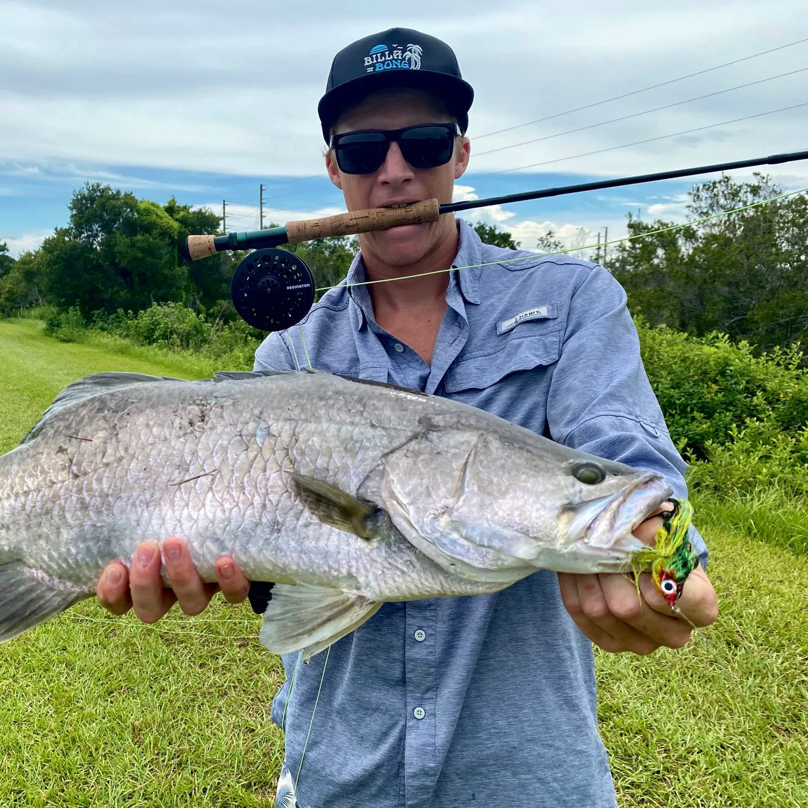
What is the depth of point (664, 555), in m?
1.388
